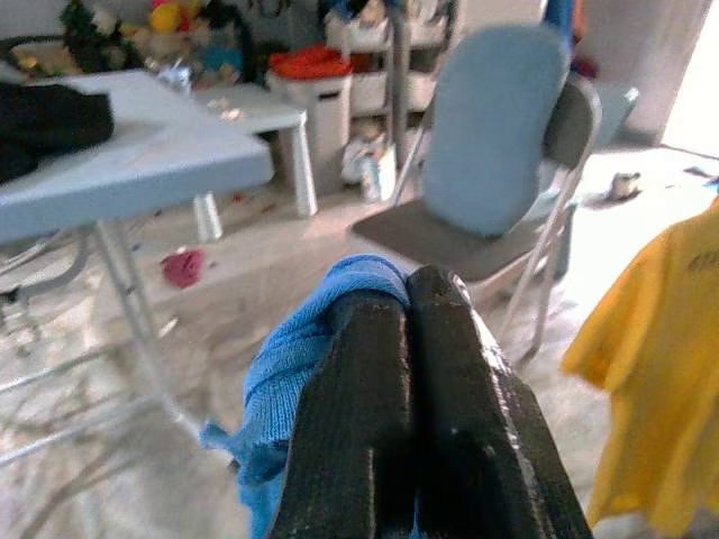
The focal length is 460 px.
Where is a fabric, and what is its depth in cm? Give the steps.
Pixel: (500, 84)
Opposite edges: (465, 230), (515, 26)
Apparent size = √((515 − 465)² + (230 − 26)²) = 210 px
Real size ≈ 41.5 cm
Depth = focal length × real size / apparent size = 460 × 41.5 / 210 = 90.9 cm
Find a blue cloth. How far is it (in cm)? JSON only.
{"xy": [288, 358], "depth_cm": 9.4}
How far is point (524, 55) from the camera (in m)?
0.882
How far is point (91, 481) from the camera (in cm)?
95.3
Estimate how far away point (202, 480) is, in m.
0.948
